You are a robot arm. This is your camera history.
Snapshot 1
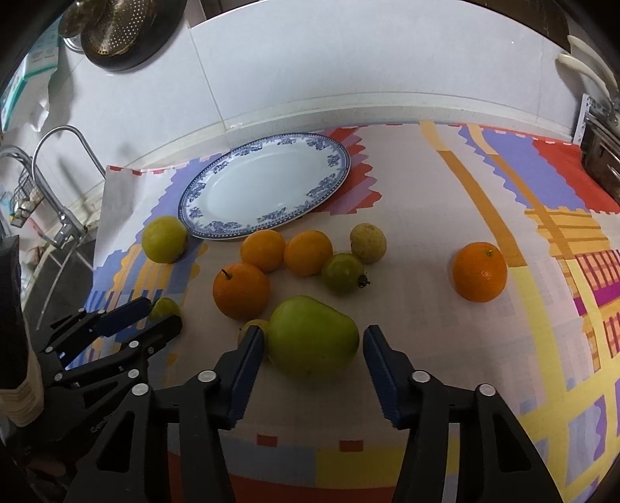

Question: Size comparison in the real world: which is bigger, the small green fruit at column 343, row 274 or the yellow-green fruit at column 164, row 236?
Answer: The yellow-green fruit.

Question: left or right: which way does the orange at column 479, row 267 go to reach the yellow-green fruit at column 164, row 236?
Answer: Left.

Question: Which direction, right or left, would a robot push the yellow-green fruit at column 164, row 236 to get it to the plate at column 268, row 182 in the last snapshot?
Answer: Right.

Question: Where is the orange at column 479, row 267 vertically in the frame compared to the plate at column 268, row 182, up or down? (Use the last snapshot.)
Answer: Down.

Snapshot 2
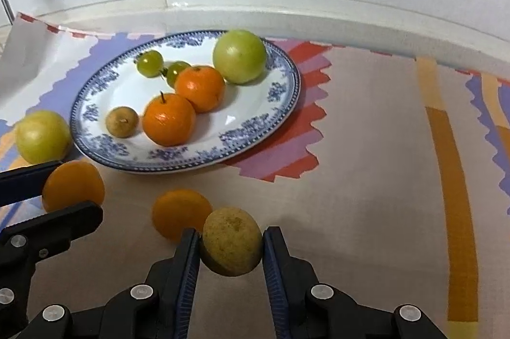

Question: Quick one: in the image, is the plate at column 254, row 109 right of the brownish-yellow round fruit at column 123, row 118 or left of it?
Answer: Right.

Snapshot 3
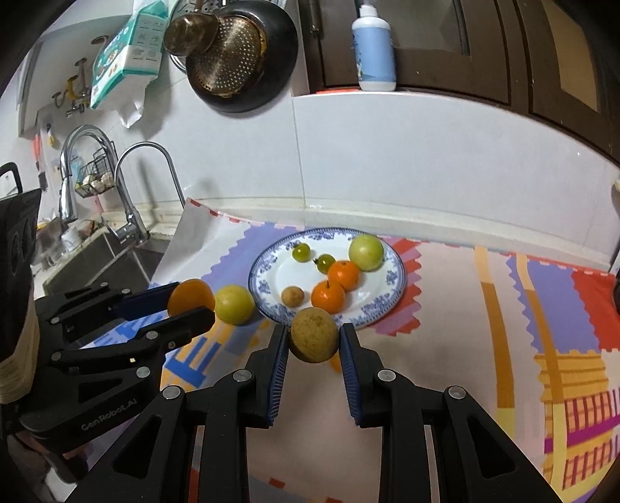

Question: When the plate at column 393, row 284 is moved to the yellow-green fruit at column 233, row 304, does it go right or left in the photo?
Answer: Left.

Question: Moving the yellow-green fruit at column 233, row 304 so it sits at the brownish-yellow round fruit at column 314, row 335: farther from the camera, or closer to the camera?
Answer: Closer.

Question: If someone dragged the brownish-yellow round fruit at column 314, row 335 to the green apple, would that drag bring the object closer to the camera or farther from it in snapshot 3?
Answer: Farther.

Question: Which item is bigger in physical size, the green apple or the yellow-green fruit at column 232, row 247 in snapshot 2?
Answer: The green apple.

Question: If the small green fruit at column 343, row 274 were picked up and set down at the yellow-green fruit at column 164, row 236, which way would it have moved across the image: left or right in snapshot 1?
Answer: Left.

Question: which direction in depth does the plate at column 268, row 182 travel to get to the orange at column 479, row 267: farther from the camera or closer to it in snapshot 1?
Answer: Closer.

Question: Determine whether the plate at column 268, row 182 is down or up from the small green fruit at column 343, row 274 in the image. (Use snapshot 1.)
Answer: Up.

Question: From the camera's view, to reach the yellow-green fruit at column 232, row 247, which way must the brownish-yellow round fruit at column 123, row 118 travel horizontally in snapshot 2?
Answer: Right.

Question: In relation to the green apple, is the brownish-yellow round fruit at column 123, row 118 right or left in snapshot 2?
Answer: Left.

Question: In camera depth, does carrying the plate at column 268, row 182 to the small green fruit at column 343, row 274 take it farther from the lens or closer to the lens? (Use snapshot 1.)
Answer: Closer.

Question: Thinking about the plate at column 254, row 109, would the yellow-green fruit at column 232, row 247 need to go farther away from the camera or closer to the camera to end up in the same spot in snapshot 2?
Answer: Farther.

